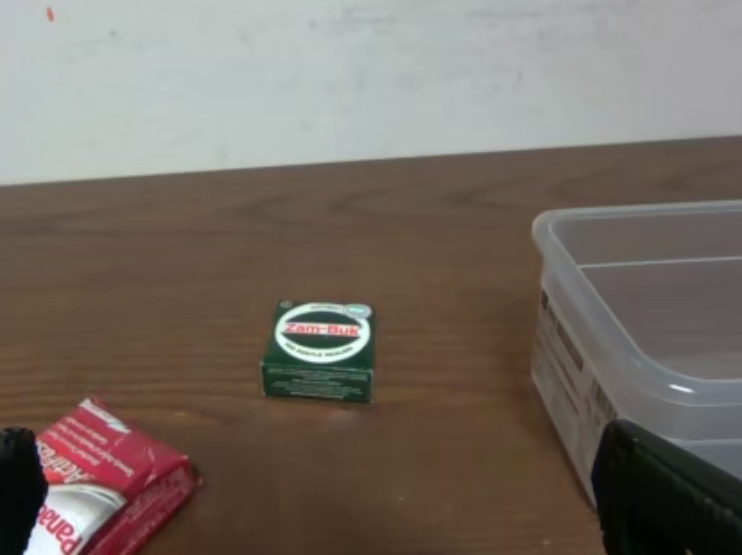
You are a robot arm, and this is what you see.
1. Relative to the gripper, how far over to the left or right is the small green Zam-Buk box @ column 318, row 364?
My estimate is 0.3 inches to the right.
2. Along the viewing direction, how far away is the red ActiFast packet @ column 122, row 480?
Maybe 9.7 inches.
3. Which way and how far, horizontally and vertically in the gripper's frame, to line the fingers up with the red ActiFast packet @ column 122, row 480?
It's 3.0 inches to the left and 5.0 inches down in the gripper's frame.
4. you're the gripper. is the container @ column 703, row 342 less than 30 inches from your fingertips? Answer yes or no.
yes
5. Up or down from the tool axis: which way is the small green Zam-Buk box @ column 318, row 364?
Move the gripper down.
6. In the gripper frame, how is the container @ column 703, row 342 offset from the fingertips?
The hand-frame displacement from the fingertips to the container @ column 703, row 342 is 9.4 inches to the right, 5.2 inches down and 8.5 inches forward.
